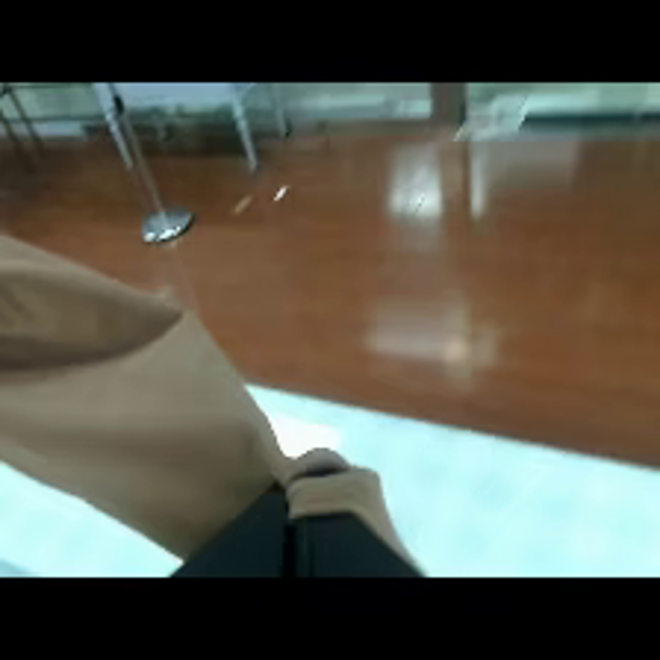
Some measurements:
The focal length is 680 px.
farther from camera (the point at <33, 119> vs the point at <431, 540>): The point at <33, 119>
the point at <652, 405> camera distance: 36.5 inches
real distance the point at <431, 540> to the point at <508, 472>: 5.0 inches
sensor-to-point at <411, 493> distance: 31.7 inches
estimated depth of the point at <534, 467>: 31.4 inches
